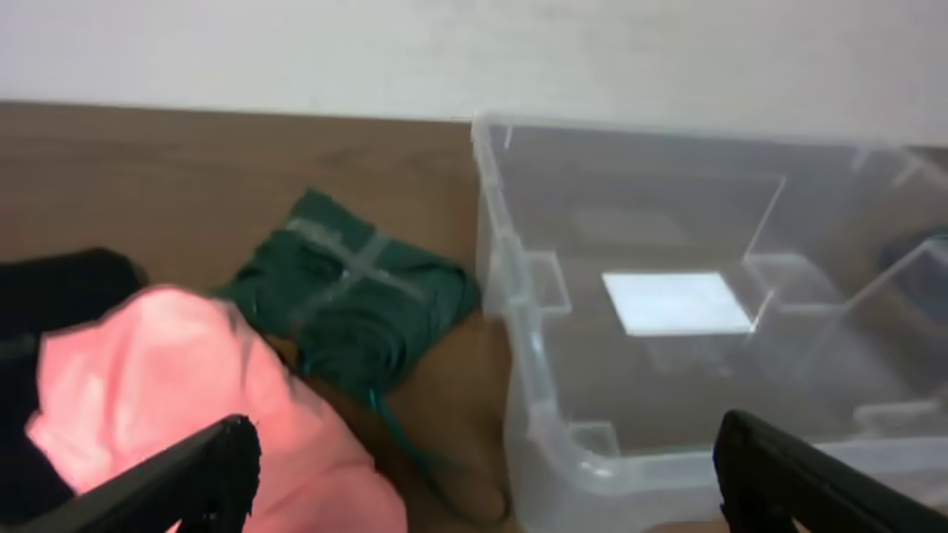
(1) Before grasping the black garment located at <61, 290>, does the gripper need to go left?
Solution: yes
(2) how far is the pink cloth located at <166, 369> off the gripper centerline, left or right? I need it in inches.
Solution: left: 6.6 inches
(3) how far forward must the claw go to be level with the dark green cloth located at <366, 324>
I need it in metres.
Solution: approximately 0.185 metres
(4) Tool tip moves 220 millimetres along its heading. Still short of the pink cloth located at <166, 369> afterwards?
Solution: no
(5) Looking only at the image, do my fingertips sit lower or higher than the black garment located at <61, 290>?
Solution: lower
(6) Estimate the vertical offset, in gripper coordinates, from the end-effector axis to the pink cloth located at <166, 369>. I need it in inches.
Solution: down: 3.6 inches
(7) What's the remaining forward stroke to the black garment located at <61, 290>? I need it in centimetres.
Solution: approximately 19.9 centimetres
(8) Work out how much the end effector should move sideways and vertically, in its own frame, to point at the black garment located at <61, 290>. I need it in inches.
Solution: left: 10.6 inches and down: 3.0 inches
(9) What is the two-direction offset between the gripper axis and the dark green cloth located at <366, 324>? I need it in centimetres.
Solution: left: 7.0 centimetres and down: 9.3 centimetres
